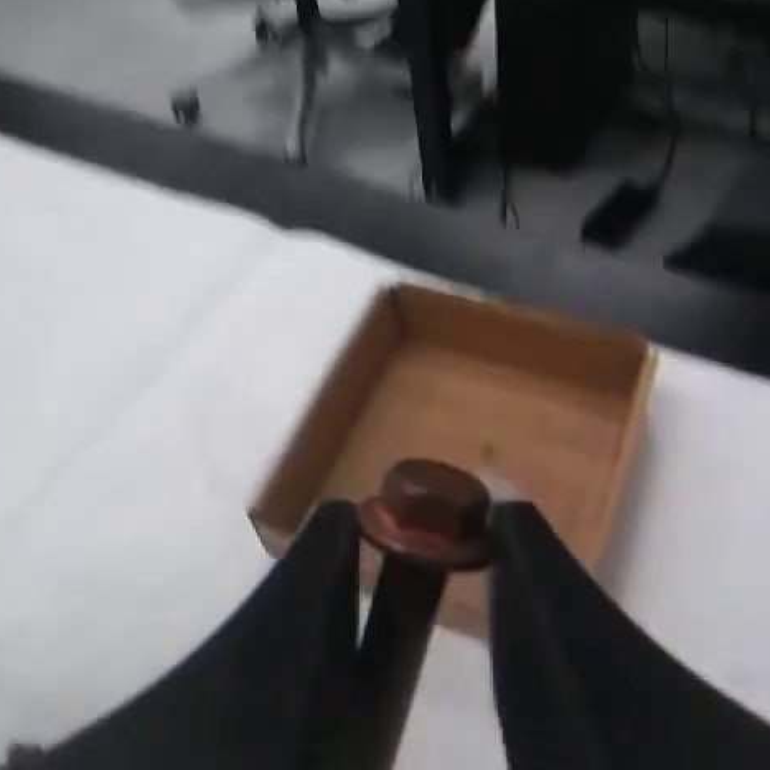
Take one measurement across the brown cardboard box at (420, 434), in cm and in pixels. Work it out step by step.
Real size ~ 15.7 cm
Opposite edges: (308, 413), (626, 475)
Size in the image = sqrt((626 - 308)**2 + (475 - 413)**2) = 324 px
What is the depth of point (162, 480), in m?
0.436
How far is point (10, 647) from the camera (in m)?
0.382
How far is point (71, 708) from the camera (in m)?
0.362
